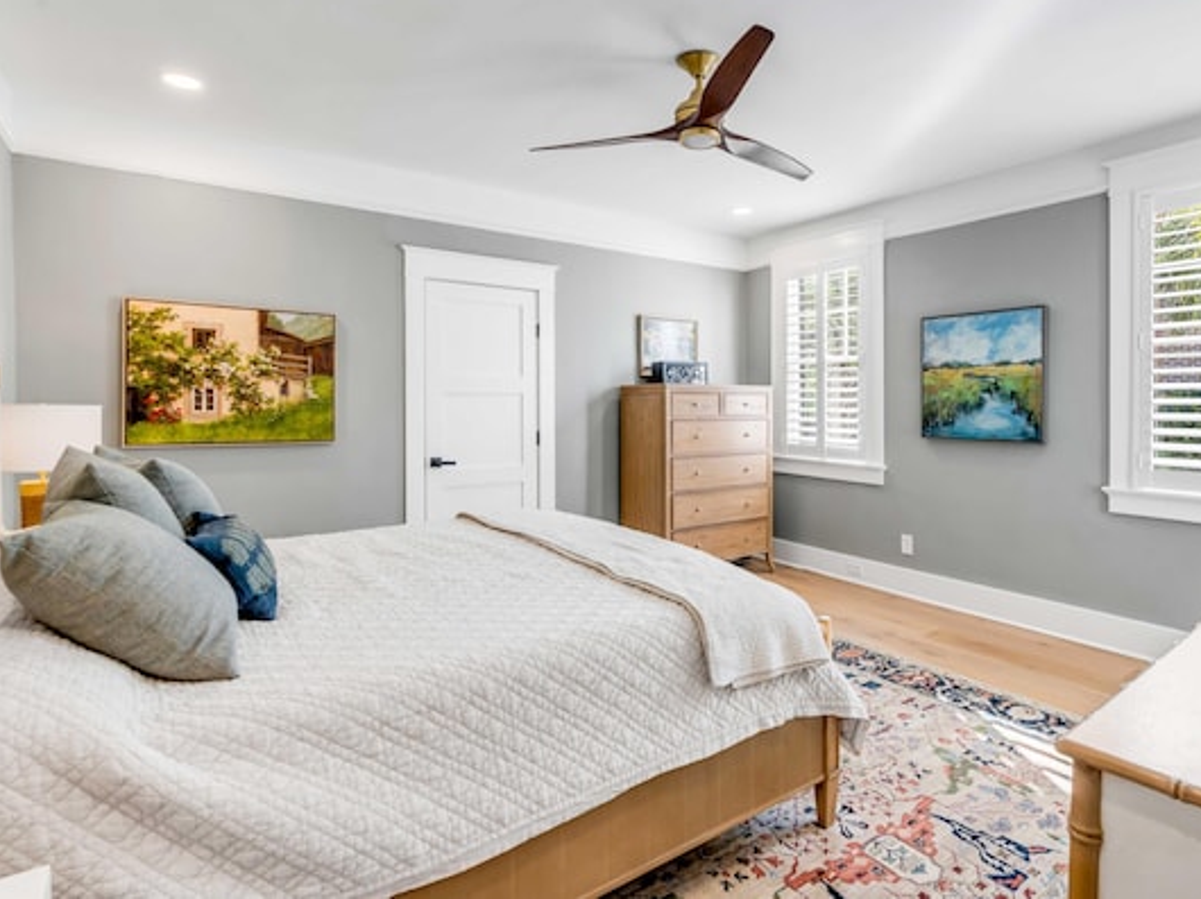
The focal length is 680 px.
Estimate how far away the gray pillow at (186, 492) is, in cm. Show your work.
Endpoints: (140, 465), (222, 513)
Actual size ≈ 28.5 cm
Apparent size = √((222 - 140)² + (513 - 465)²) = 95 px
Distance = focal length · actual size / apparent size = 680 · 28.5 / 95 = 204.0 cm
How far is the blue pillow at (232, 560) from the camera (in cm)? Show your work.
Endpoints: (199, 511), (274, 619)
Actual size ≈ 32.9 cm
Apparent size = √((274 - 199)² + (619 - 511)²) = 131 px
Distance = focal length · actual size / apparent size = 680 · 32.9 / 131 = 170.8 cm
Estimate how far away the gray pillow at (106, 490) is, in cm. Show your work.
Endpoints: (46, 509), (182, 527)
Actual size ≈ 32.2 cm
Apparent size = √((182 - 46)² + (527 - 509)²) = 137 px
Distance = focal length · actual size / apparent size = 680 · 32.2 / 137 = 159.8 cm
